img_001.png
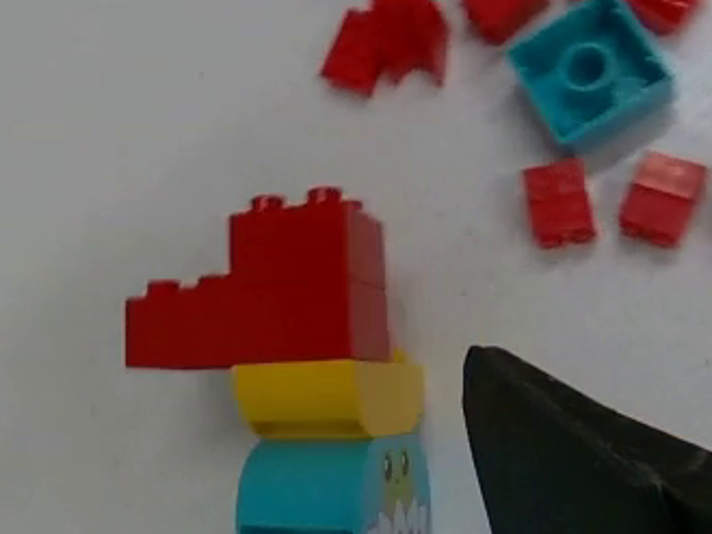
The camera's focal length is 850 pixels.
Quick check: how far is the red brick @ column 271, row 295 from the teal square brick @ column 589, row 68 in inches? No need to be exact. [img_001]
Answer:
4
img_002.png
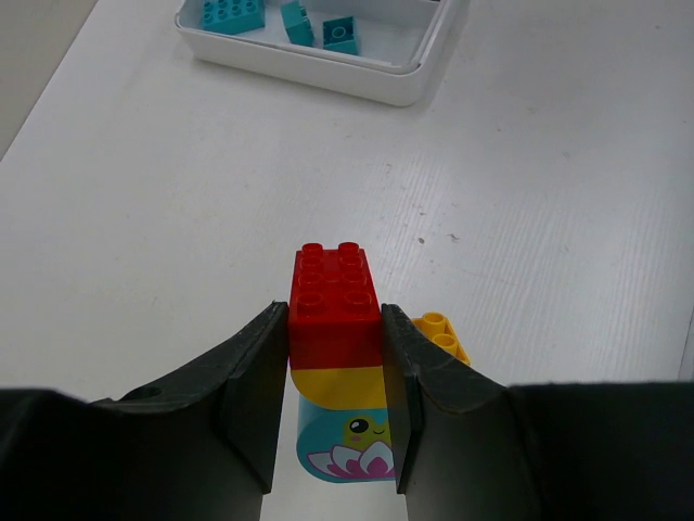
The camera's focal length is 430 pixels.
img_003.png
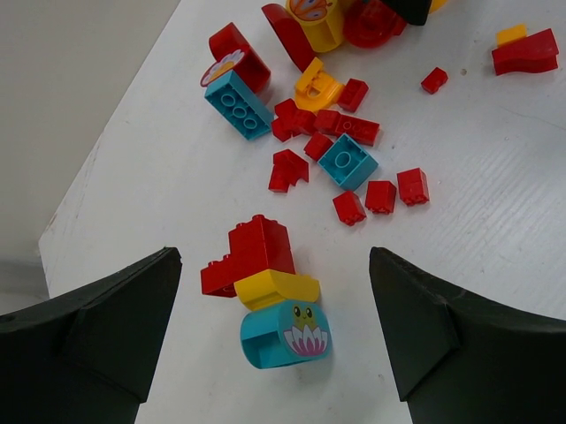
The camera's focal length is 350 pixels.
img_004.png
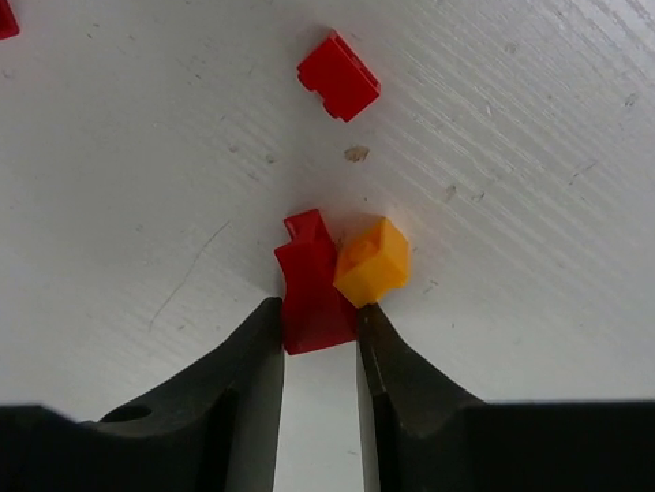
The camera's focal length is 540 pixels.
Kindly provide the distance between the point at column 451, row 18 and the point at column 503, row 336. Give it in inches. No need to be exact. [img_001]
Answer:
4
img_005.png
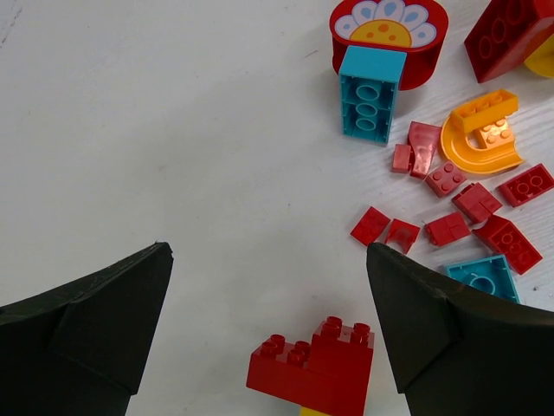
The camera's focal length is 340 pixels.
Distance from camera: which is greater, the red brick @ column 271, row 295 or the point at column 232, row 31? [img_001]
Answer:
point at column 232, row 31
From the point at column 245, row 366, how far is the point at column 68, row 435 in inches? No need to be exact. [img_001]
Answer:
5
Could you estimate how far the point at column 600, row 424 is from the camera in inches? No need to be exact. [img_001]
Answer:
4
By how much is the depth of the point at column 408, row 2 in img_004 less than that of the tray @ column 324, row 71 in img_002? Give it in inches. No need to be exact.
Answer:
11
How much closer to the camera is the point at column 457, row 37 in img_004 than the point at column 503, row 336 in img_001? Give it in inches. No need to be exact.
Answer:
5
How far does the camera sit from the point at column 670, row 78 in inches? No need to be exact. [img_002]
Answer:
14
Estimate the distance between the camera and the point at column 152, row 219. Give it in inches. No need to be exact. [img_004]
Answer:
6
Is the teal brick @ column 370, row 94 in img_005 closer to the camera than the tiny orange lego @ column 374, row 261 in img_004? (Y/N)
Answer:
N
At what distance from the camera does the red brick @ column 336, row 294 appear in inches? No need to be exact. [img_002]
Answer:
6
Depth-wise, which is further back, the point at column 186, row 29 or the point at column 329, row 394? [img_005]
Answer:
point at column 186, row 29
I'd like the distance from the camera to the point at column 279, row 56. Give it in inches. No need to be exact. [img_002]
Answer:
16
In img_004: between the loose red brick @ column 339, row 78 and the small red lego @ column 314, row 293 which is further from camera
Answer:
small red lego
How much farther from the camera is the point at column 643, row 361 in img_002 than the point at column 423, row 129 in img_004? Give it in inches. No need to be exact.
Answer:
7
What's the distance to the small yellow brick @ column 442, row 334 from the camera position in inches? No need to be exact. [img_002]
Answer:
6
